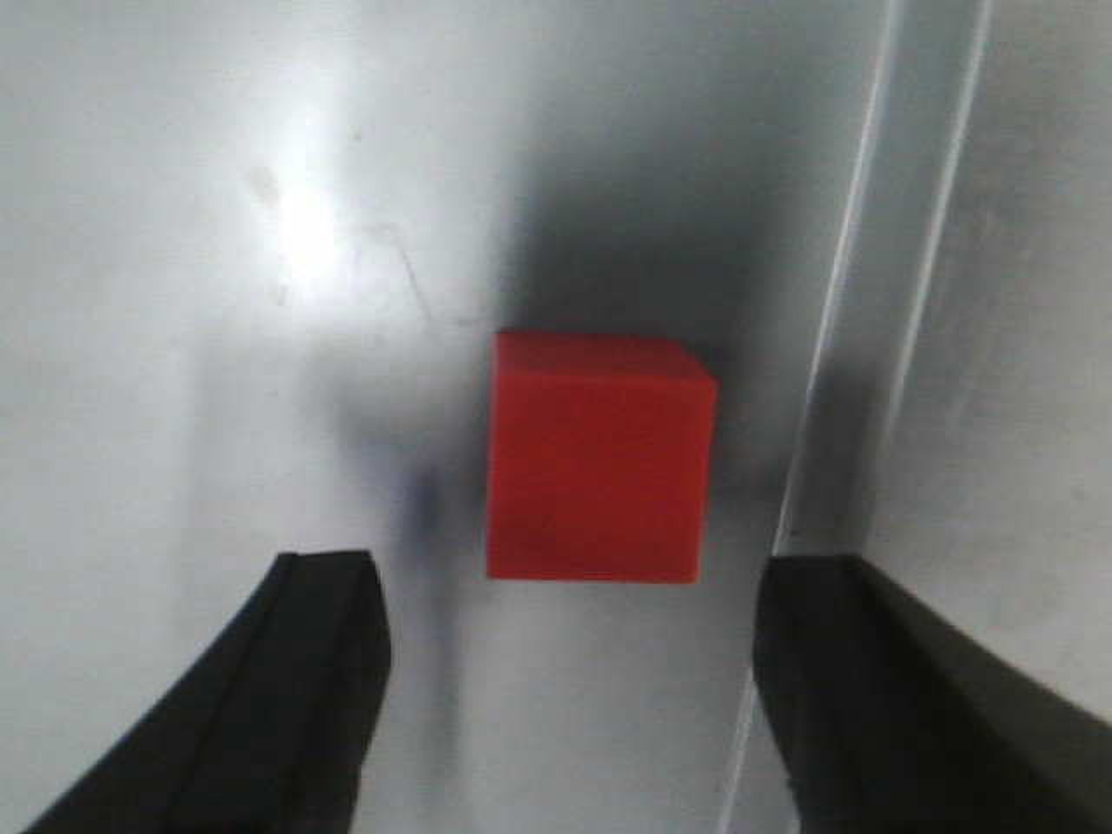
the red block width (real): 33mm
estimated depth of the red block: 131mm
